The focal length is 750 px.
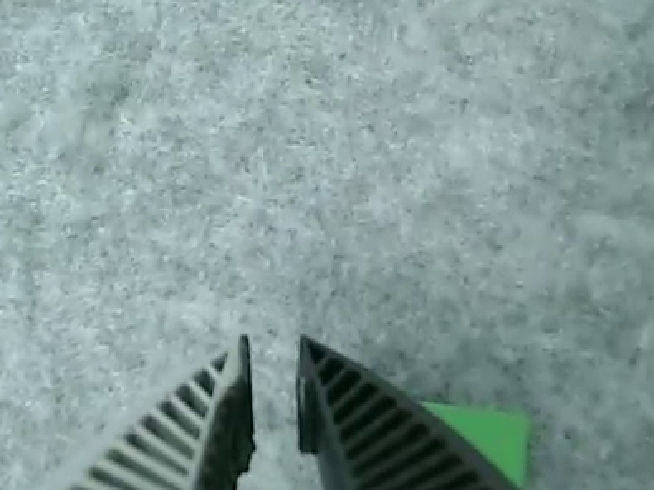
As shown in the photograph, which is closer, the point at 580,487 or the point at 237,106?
the point at 580,487

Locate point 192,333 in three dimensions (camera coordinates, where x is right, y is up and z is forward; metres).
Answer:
(-0.030, -0.020, 0.169)

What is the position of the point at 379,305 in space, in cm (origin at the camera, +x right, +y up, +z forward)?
(1.2, -1.3, 16.5)

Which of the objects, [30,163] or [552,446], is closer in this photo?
[552,446]

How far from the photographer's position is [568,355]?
0.157m

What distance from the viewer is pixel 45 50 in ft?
0.621

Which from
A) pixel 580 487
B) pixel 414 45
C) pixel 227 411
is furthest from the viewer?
pixel 414 45

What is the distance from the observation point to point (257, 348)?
0.165 metres

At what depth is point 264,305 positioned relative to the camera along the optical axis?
0.168 meters

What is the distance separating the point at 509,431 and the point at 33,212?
0.120 metres

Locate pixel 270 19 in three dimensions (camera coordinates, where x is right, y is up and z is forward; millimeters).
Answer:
(-14, 55, 185)

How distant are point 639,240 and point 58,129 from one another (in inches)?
5.43

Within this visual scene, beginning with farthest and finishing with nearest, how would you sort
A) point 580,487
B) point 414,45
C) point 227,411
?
point 414,45 → point 580,487 → point 227,411

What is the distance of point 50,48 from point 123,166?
36mm

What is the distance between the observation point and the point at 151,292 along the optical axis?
172mm

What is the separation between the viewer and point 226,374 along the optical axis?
0.378 feet

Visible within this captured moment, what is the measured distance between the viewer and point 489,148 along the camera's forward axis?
0.171 m

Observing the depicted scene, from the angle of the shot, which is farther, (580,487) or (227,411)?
(580,487)

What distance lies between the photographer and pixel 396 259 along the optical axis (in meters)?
0.167

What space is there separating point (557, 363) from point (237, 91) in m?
0.097

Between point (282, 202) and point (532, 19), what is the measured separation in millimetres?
73

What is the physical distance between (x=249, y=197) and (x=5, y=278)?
0.198ft

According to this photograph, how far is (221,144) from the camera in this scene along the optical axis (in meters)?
0.179
